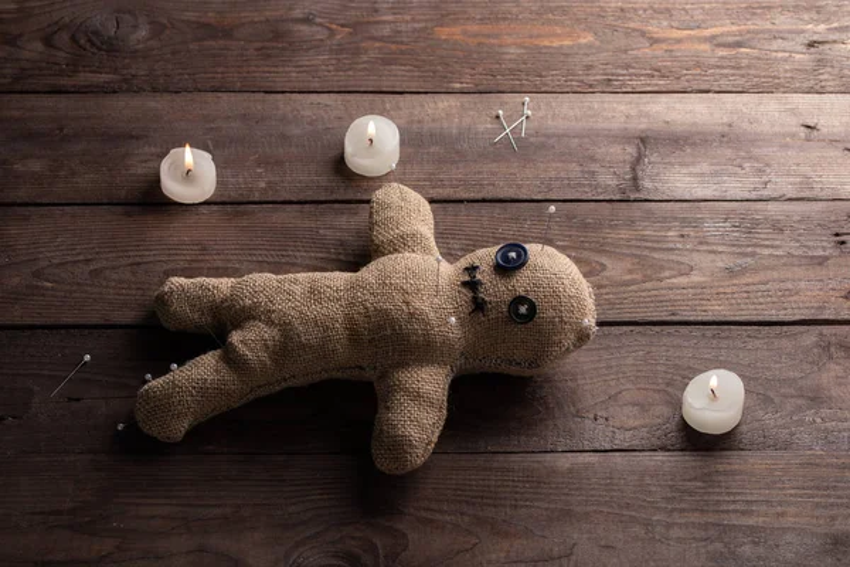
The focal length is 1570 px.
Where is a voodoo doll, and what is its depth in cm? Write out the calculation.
Location: (374, 329)
Edges: (140, 393), (591, 291)
Size in pixels = √((591 − 140)² + (393 − 291)²) = 462 px
Real size ≈ 29.4 cm
Depth = focal length × real size ÷ size in pixels = 1570 × 29.4 ÷ 462 = 99.9 cm
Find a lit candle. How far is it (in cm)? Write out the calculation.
Location: (713, 401)
Edges: (693, 427), (737, 374)
Size in pixels = √((737 − 693)² + (427 − 374)²) = 69 px
Real size ≈ 4.4 cm
Depth = focal length × real size ÷ size in pixels = 1570 × 4.4 ÷ 69 = 100.1 cm
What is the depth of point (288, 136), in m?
1.15
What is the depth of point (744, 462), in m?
1.02
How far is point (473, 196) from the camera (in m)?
1.12
